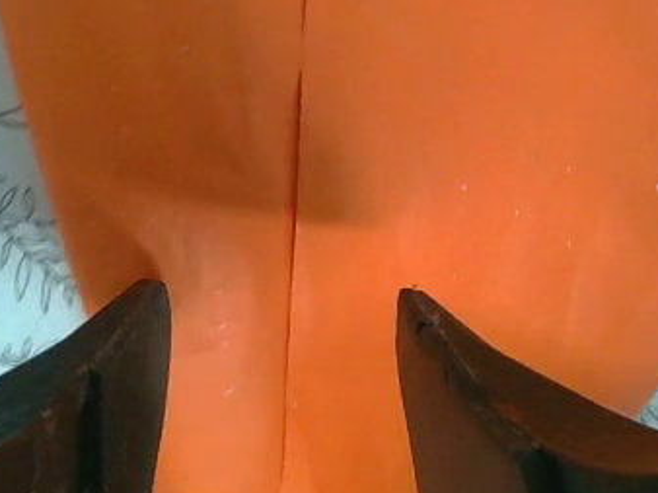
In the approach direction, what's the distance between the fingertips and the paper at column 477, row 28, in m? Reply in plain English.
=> Roughly 0.063 m ahead of the tips.
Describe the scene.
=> A large, smooth orange sheet fills most of the view, with a dark crease or seam running from top to bottom. It lies on a whitish surface with a grey leaf pattern, seen at the edges. Two dark gripper fingers reach in from the lower corners.
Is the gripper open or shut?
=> The gripper is open, with a gap between its two fingers.
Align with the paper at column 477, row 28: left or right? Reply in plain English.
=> It's right for the paper at column 477, row 28.
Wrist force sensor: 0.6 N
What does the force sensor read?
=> 0.6 N
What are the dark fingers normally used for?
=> Grasping and holding objects.
